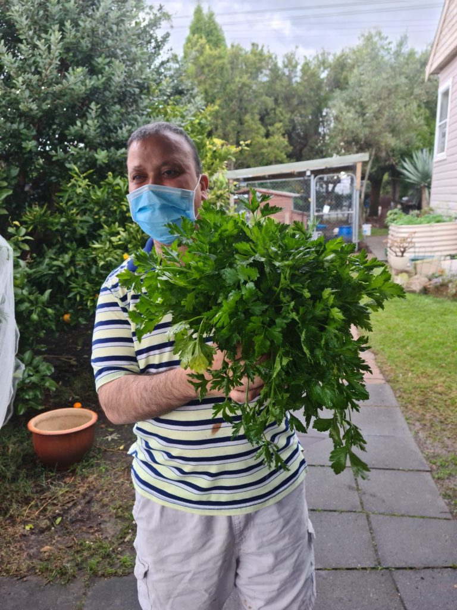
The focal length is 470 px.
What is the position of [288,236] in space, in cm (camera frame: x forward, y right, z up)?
(121, 16, 18)

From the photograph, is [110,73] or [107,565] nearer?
[107,565]

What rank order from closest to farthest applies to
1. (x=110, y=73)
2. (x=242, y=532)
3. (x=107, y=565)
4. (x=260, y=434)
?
(x=260, y=434), (x=242, y=532), (x=107, y=565), (x=110, y=73)

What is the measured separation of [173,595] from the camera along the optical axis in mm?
1494

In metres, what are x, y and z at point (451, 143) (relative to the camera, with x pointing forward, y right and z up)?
(12.07, 5.69, 4.12)

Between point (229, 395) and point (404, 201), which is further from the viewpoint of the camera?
point (404, 201)

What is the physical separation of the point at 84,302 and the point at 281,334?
3546mm

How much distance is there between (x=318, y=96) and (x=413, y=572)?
1315 inches

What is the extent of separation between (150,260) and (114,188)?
3.39m

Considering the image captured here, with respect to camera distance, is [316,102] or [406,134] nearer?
[406,134]

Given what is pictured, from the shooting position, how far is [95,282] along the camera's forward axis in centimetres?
427

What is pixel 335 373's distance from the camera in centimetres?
116

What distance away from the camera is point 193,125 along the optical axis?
507 cm

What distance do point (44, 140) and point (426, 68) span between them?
1338 cm

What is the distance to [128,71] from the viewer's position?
15.3 ft

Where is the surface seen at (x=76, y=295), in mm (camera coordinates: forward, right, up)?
(4289, -1379, 89)

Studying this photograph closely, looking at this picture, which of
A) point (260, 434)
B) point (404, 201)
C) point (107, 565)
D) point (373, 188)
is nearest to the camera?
point (260, 434)

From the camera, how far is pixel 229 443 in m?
1.47

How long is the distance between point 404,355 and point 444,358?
0.46 metres

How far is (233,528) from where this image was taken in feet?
4.86

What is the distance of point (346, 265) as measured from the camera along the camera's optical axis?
1204mm

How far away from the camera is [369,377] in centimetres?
546

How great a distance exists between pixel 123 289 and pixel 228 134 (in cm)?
2955
